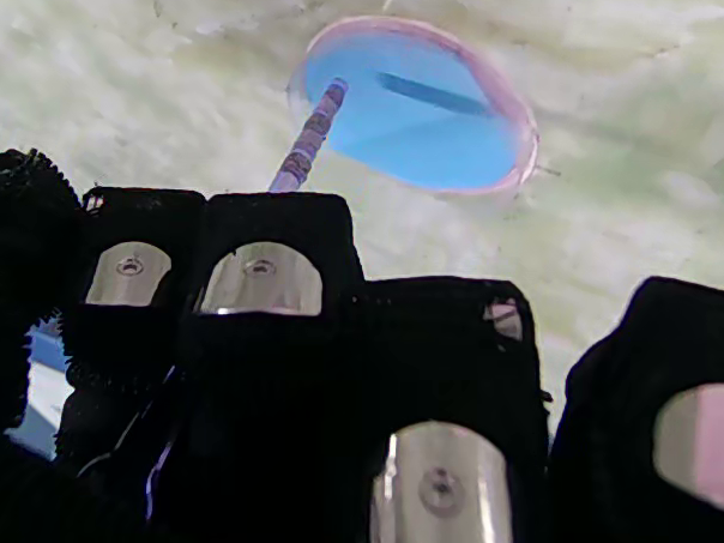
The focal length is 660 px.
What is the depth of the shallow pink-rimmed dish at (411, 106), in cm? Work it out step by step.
Actual size ≈ 8.8 cm
Edges: (307, 51), (533, 164)
Apparent size = √((533 − 307)² + (164 − 51)²) = 253 px
Depth = focal length × actual size ÷ apparent size = 660 × 8.8 ÷ 253 = 23.0 cm
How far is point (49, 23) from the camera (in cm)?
32.2
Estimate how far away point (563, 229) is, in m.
0.248
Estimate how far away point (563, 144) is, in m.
0.210
